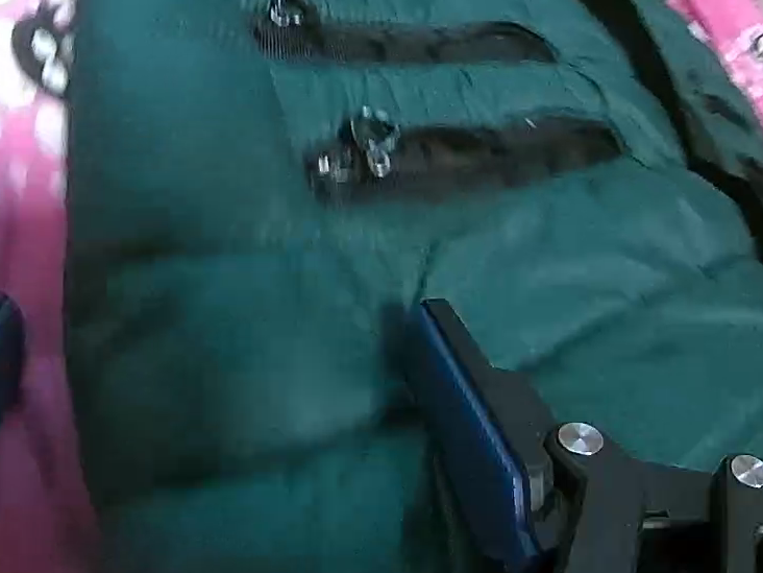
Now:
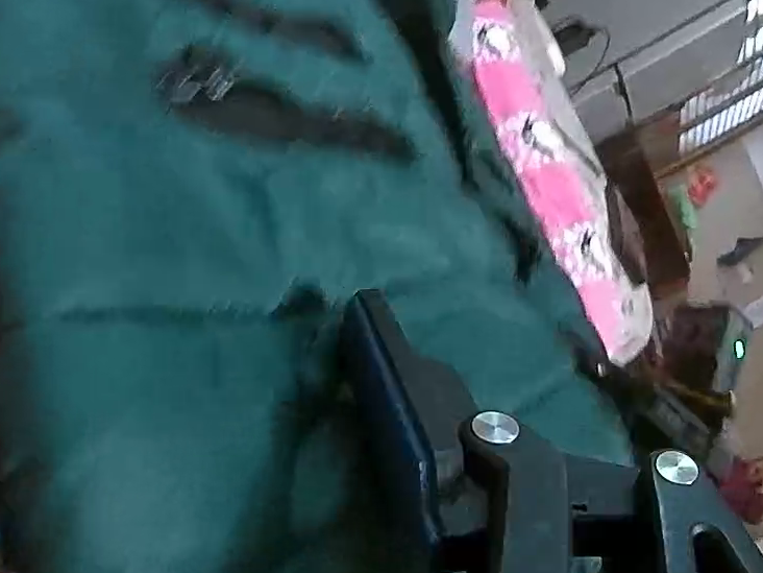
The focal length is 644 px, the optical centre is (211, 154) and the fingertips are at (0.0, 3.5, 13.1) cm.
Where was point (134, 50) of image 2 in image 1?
[280, 147]
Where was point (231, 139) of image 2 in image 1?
[397, 213]
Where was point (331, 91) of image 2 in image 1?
[517, 103]
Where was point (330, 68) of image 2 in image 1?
[513, 76]
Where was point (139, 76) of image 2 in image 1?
[287, 177]
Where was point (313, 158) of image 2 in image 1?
[494, 201]
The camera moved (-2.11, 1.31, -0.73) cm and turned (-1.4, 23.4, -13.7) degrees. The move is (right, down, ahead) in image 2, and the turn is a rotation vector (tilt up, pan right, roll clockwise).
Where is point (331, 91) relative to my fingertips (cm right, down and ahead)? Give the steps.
In image 1: (517, 103)
Lens distortion: too large to triangulate
Depth by eye ≈ 18.6 cm
Right of the camera = (x − centre x) × depth ÷ focal length = (331 − 211) × 18.6 ÷ 644 = 3.5 cm
Down from the camera = (y − centre y) × depth ÷ focal length = (91 − 154) × 18.6 ÷ 644 = -1.8 cm
From the fingertips = (right, down, depth) − fingertips = (3.5, -1.8, 18.6) − (0.0, 3.5, 13.1) = (3.5, -5.3, 5.5) cm
Would closing now pinch that exact spot? no
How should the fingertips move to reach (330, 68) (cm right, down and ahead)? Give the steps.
In image 1: (513, 76)
Lens distortion: too large to triangulate
Depth by eye ≈ 19.4 cm
Right of the camera = (x − centre x) × depth ÷ focal length = (330 − 211) × 19.4 ÷ 644 = 3.6 cm
Down from the camera = (y − centre y) × depth ÷ focal length = (68 − 154) × 19.4 ÷ 644 = -2.6 cm
From the fingertips = (right, down, depth) − fingertips = (3.6, -2.6, 19.4) − (0.0, 3.5, 13.1) = (3.6, -6.1, 6.3) cm
Would closing now pinch that exact spot? no
